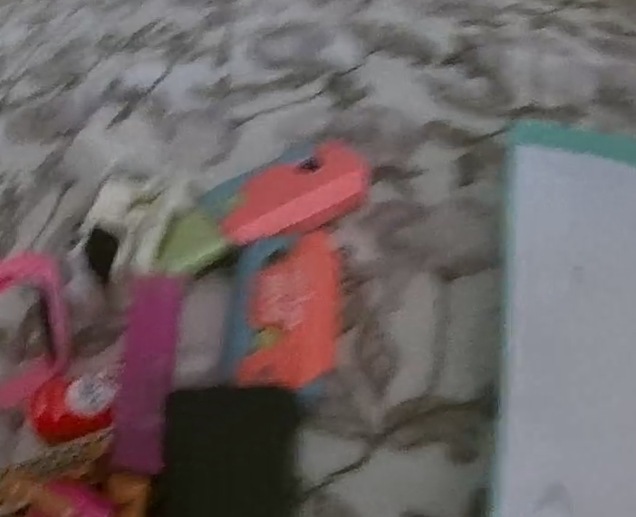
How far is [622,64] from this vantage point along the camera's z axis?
329mm

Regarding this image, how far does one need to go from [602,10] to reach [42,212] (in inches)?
17.14

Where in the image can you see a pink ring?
(11, 327)

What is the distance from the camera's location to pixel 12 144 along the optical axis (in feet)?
1.138

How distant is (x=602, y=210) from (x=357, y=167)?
0.116 m

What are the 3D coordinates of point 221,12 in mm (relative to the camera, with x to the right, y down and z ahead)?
(-74, -207, 425)

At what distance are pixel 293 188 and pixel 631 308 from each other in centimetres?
15.2

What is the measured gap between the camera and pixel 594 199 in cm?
24.4

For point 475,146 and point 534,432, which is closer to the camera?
point 534,432

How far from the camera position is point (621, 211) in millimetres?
238

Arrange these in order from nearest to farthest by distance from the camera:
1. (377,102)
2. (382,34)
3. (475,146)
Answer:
(475,146), (377,102), (382,34)

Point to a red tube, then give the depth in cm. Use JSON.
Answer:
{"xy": [80, 406], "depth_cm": 18.7}

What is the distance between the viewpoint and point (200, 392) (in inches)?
6.82

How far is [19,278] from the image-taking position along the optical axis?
0.194 metres

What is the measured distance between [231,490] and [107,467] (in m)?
0.047

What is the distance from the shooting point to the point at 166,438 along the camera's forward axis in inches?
6.55

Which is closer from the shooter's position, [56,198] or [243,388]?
[243,388]

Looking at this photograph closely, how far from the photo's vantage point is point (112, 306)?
0.237 metres

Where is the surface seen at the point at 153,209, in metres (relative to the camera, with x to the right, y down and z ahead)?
(-0.064, -0.021, 0.215)
